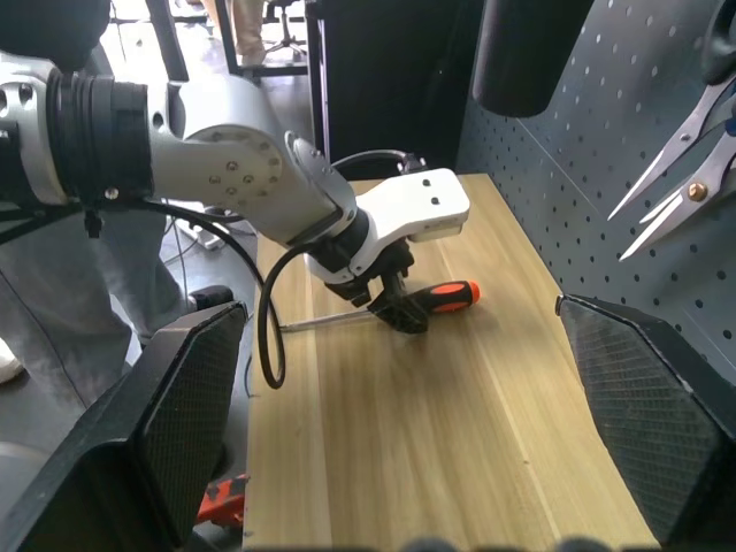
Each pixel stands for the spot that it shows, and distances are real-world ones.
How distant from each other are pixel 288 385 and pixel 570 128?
319 mm

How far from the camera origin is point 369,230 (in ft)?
1.00

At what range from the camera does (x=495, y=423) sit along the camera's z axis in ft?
1.07

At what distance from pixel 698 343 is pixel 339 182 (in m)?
0.24

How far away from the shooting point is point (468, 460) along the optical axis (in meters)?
0.31

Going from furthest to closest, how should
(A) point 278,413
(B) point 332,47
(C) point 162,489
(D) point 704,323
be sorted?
(B) point 332,47 → (A) point 278,413 → (D) point 704,323 → (C) point 162,489

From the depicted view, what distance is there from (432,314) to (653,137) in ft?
0.69

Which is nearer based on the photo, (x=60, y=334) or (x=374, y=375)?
(x=374, y=375)

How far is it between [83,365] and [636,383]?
0.92 m

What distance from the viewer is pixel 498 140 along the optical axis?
0.54 meters

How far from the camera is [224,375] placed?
9.0 cm

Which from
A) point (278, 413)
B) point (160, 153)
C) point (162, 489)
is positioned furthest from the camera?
point (278, 413)

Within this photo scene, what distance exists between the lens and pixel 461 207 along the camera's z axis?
30.6cm

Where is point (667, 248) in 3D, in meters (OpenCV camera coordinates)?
(0.196, -0.017, 0.287)

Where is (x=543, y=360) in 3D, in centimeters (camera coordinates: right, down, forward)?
(14.8, 6.9, 36.6)

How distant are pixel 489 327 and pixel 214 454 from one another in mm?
340

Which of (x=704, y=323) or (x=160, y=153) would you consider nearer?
(x=160, y=153)

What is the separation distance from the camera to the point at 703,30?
0.24 metres

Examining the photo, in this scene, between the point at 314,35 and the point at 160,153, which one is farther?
the point at 314,35

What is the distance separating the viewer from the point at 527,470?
299 mm

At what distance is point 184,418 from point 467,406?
0.30m

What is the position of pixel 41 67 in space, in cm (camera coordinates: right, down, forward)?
(-14.4, -9.4, 20.2)

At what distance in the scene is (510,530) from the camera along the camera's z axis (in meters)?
0.27
